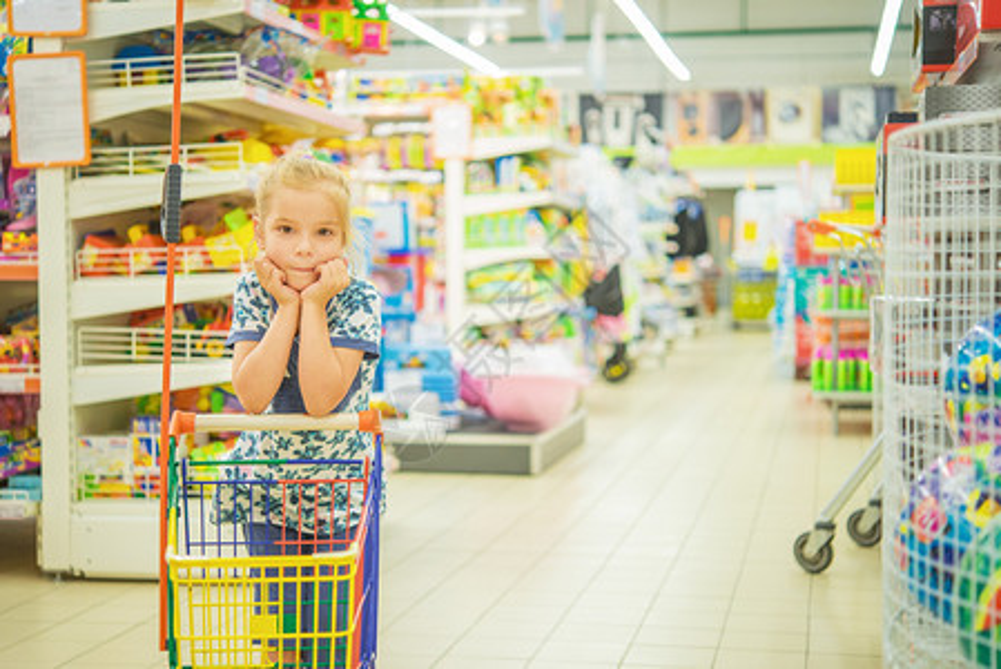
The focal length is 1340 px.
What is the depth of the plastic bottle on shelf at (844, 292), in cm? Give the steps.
Endpoints: (844, 278), (844, 309)
Actual size: about 19.3 cm
Size in the image = 309 - 278 = 31 px
Distance = focal length * actual size / size in the image = 1340 * 19.3 / 31 = 834.3 cm
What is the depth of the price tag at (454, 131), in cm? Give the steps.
Endpoints: (451, 102), (451, 159)
Actual size: about 37.5 cm
Size in the image = 159 - 102 = 57 px
Distance = focal length * actual size / size in the image = 1340 * 37.5 / 57 = 881.6 cm
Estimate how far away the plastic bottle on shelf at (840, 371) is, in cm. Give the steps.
Endpoints: (841, 350), (840, 392)
Actual size: about 26.4 cm
Size in the image = sqrt((841 - 840)^2 + (392 - 350)^2) = 42 px
Distance = focal length * actual size / size in the image = 1340 * 26.4 / 42 = 842.3 cm
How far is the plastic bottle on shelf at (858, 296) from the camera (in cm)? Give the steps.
Endpoints: (858, 279), (858, 310)
Actual size: about 19.2 cm
Size in the image = 310 - 279 = 31 px
Distance = focal length * actual size / size in the image = 1340 * 19.2 / 31 = 829.9 cm
